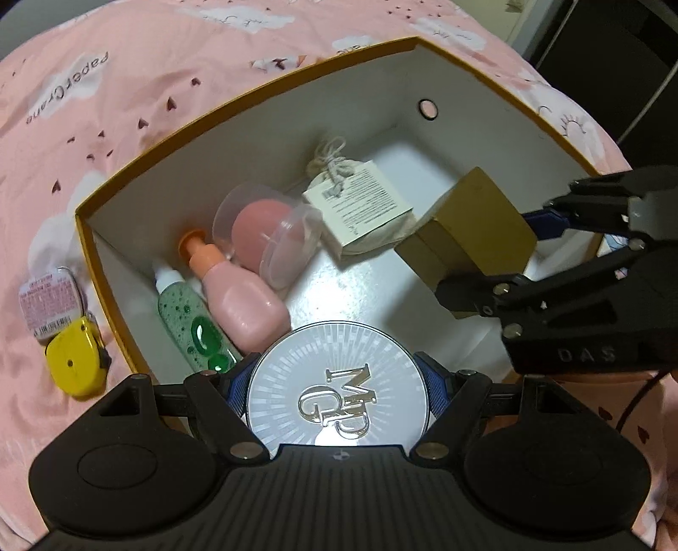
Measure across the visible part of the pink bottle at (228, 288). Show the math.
Actual size: about 3.6 cm
Edges: (208, 306), (250, 271)
Size in pixels = sqrt((250 - 208)^2 + (306 - 271)^2) = 55 px
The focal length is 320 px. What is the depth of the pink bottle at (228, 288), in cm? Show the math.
Depth = focal length * actual size / size in pixels = 320 * 3.6 / 55 = 20.9 cm
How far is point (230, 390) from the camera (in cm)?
9.9
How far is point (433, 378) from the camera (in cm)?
10.9
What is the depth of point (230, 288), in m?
0.196
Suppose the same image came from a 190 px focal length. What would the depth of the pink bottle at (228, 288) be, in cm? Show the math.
Depth = focal length * actual size / size in pixels = 190 * 3.6 / 55 = 12.4 cm
